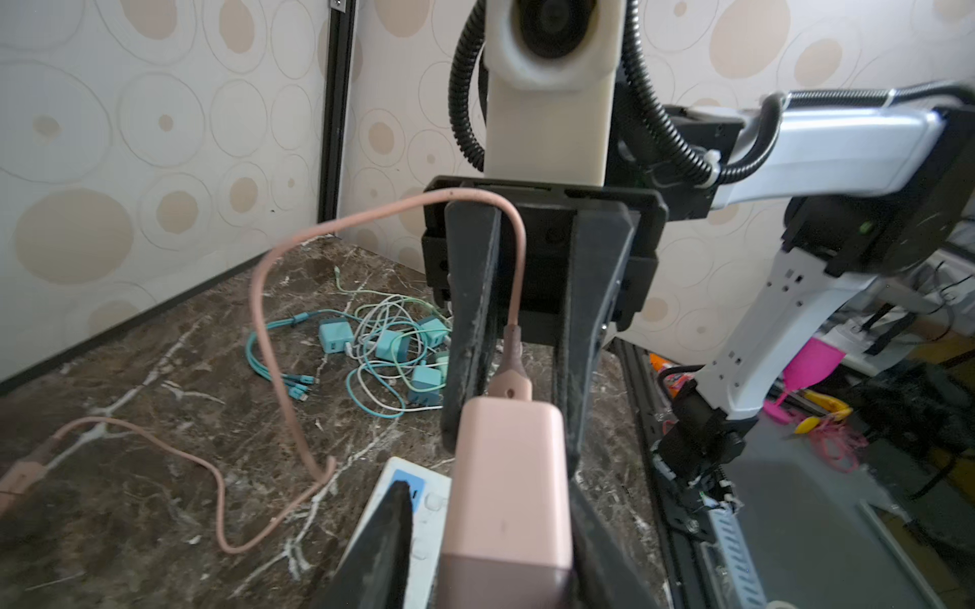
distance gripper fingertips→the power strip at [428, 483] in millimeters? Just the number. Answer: 297
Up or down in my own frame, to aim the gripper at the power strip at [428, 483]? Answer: down
